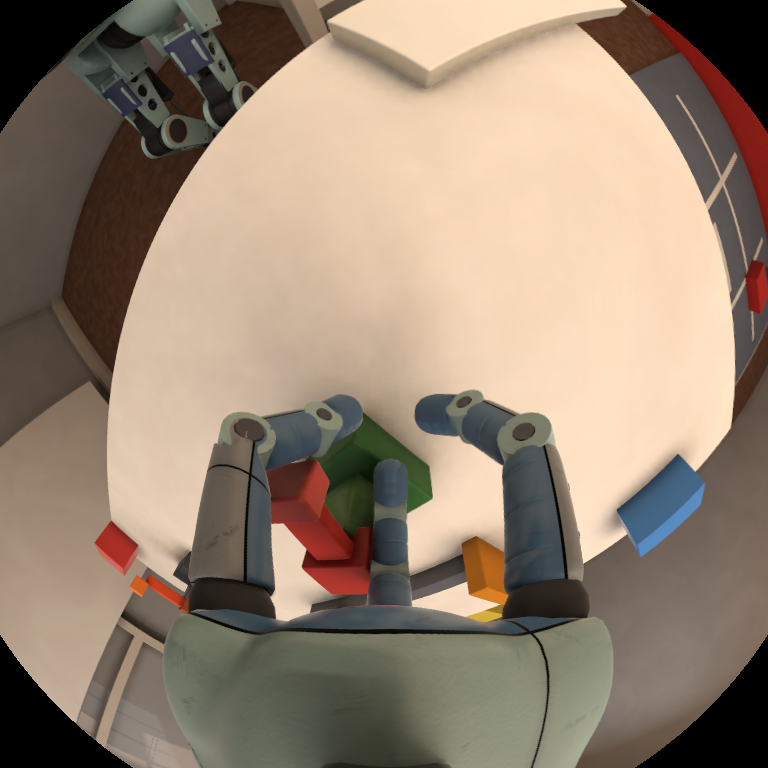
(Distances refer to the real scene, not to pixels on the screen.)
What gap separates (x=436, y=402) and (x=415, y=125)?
5.98 inches

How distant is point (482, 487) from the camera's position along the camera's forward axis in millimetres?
210

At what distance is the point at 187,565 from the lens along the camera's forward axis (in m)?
0.301

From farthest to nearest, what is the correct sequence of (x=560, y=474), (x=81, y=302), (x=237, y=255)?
(x=81, y=302) → (x=237, y=255) → (x=560, y=474)

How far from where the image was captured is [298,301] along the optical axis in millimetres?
154

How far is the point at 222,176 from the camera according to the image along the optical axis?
0.118 meters

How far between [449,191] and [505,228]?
0.038m

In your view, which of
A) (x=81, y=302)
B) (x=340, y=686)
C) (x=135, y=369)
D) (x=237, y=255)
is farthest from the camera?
(x=81, y=302)

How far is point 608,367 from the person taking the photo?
0.158 metres

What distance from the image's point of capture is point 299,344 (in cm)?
16.5

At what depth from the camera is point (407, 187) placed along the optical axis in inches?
4.85

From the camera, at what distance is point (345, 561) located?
4.37 inches

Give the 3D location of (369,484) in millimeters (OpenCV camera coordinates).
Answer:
(-9, 61, 161)

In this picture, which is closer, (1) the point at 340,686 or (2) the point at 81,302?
(1) the point at 340,686

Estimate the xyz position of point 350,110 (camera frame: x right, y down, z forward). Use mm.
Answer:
(-19, -156, 102)

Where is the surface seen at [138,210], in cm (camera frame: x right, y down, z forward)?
(-105.9, -74.8, 68.1)

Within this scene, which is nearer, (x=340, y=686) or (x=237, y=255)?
(x=340, y=686)

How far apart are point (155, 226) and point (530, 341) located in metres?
1.325

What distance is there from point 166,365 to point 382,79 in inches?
10.07

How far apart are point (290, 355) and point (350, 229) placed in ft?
0.280

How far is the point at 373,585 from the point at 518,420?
0.092 m

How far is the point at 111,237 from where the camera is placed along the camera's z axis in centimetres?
71.8

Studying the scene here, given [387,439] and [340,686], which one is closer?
[340,686]
